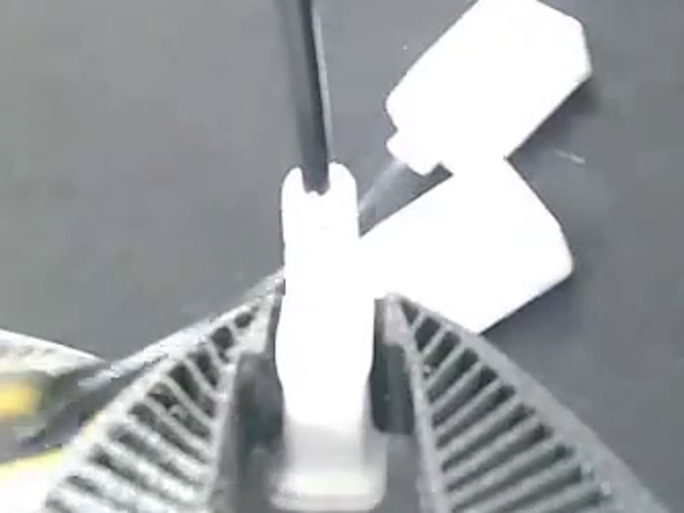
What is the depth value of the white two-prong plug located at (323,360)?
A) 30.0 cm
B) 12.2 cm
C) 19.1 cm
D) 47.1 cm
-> B) 12.2 cm
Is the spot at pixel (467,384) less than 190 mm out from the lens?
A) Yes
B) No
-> A) Yes
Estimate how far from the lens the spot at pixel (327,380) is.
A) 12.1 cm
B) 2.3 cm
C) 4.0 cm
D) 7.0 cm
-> A) 12.1 cm
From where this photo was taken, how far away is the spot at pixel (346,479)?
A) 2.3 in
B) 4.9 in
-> B) 4.9 in
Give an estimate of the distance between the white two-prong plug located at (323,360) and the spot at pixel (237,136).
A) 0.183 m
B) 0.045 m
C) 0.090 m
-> A) 0.183 m
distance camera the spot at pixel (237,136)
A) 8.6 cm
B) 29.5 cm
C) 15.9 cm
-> B) 29.5 cm
